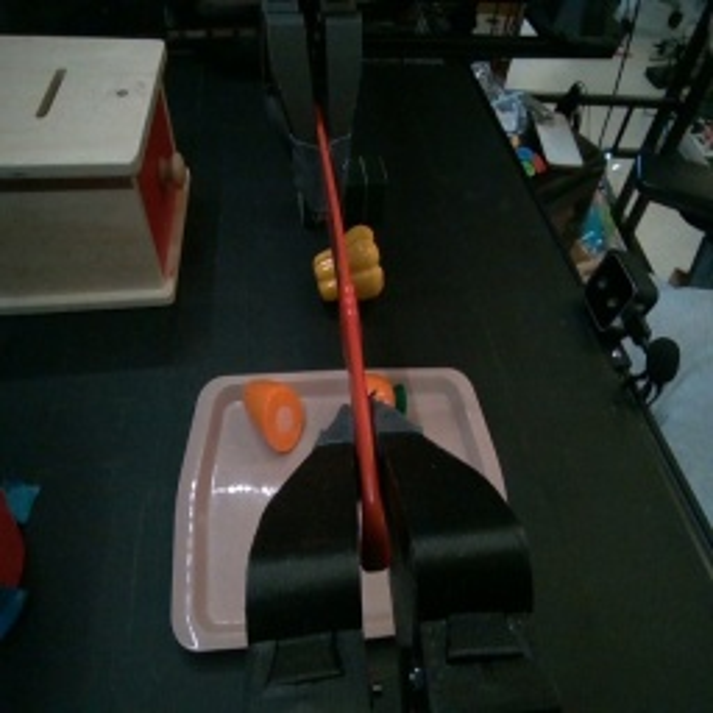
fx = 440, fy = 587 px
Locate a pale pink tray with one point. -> x=224, y=516
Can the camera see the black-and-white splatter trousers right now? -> no
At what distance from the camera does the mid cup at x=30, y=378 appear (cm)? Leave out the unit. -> not in frame
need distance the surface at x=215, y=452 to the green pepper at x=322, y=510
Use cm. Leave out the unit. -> no green pepper visible
